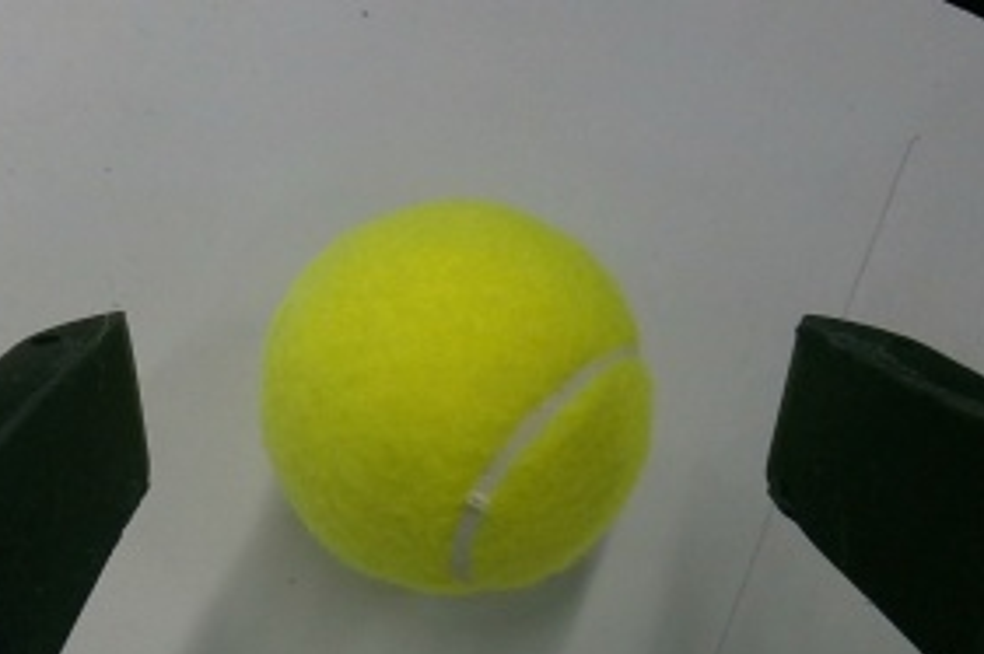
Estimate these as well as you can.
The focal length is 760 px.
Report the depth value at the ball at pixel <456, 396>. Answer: 10.1 cm.
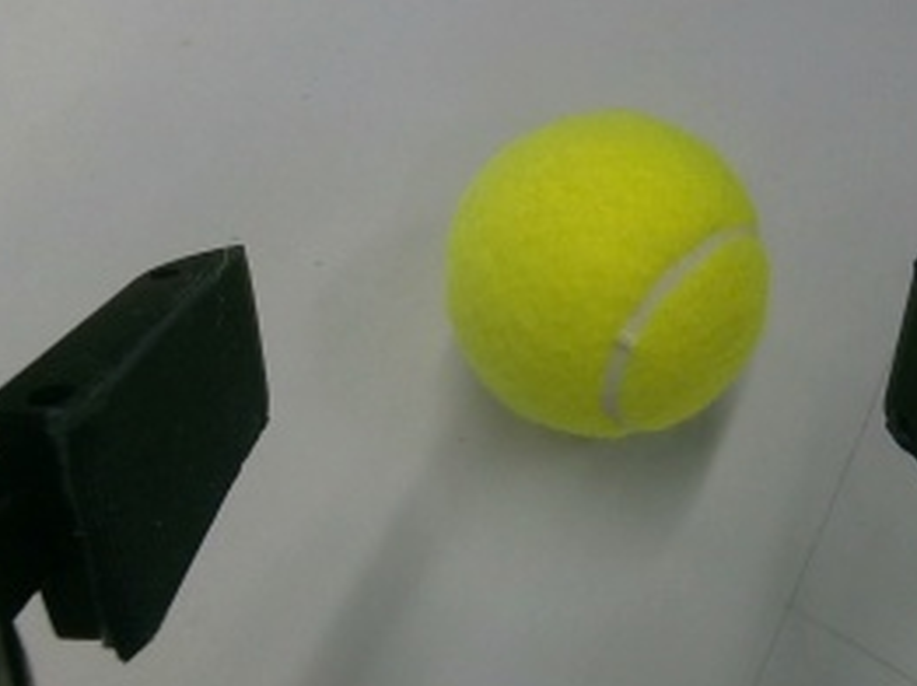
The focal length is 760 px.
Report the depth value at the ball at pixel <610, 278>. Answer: 12.8 cm.
